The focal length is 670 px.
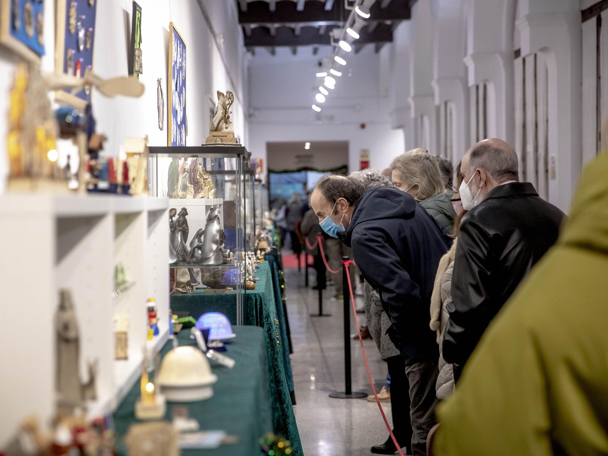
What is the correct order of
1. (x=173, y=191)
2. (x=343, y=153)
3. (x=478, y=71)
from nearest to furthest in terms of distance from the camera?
(x=173, y=191), (x=478, y=71), (x=343, y=153)

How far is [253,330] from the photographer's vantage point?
9.38 feet

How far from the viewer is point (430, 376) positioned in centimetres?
342

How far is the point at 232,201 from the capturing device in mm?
3459

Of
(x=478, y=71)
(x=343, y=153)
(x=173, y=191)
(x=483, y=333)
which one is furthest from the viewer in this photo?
(x=343, y=153)

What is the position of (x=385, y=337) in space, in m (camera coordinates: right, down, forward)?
(0.49, 0.66, 4.03)

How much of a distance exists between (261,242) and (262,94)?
1488cm

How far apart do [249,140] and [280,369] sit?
59.5ft

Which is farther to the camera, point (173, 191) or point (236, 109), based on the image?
point (236, 109)

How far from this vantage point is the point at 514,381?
139 cm

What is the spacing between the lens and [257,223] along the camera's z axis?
28.5 ft

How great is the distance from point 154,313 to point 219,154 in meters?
1.17

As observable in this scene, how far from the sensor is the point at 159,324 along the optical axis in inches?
97.9

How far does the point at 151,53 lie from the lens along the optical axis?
4242 mm

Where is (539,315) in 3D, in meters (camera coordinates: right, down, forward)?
(0.48, 0.18, 1.38)

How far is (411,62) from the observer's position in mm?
14059

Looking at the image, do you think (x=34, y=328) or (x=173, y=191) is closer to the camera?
(x=34, y=328)

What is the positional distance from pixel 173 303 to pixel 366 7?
24.7 ft

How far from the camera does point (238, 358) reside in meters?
2.30

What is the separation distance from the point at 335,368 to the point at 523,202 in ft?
13.9

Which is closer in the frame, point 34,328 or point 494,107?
point 34,328

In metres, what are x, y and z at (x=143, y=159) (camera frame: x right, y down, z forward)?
(-0.57, -0.24, 2.37)

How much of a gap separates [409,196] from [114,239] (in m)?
1.82
